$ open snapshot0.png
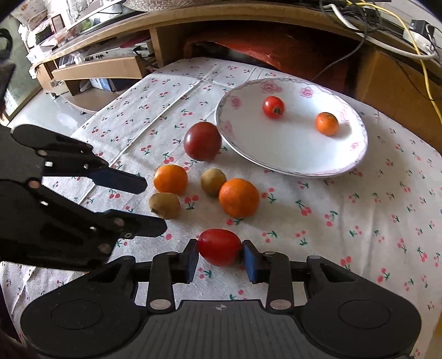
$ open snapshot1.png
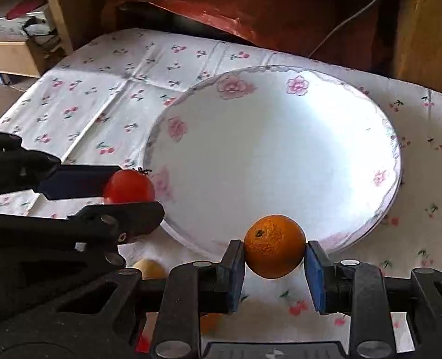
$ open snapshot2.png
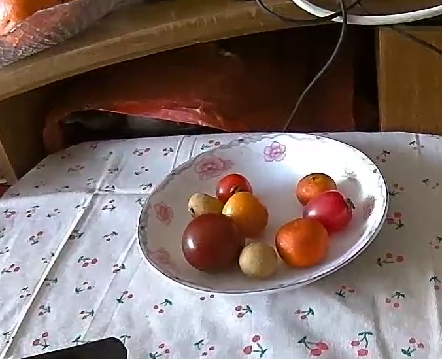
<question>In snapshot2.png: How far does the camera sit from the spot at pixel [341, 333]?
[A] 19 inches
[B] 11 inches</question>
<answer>B</answer>
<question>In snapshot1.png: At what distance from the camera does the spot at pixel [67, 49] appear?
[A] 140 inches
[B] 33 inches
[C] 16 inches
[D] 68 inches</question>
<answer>C</answer>
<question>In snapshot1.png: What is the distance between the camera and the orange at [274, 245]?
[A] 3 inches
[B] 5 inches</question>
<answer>B</answer>
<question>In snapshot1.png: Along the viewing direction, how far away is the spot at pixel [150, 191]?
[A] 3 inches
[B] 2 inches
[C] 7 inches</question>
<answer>C</answer>
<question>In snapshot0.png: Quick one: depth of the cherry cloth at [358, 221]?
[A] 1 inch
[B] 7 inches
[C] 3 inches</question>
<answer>B</answer>
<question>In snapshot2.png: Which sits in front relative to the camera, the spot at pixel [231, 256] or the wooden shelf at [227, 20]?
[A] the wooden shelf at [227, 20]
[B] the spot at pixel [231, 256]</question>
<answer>B</answer>
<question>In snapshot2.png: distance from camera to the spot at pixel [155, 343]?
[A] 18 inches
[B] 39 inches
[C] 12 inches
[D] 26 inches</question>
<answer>C</answer>
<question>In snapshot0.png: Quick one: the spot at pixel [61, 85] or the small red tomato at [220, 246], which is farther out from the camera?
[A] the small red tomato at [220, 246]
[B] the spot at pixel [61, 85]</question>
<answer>B</answer>
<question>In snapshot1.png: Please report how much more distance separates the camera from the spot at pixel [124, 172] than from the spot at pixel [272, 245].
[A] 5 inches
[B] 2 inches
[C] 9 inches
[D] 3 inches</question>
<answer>B</answer>
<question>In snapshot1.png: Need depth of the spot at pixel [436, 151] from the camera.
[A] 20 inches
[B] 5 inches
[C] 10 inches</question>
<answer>C</answer>
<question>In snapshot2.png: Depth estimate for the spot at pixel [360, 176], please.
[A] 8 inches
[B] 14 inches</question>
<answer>B</answer>
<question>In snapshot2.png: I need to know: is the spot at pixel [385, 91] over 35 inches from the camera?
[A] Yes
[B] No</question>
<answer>B</answer>
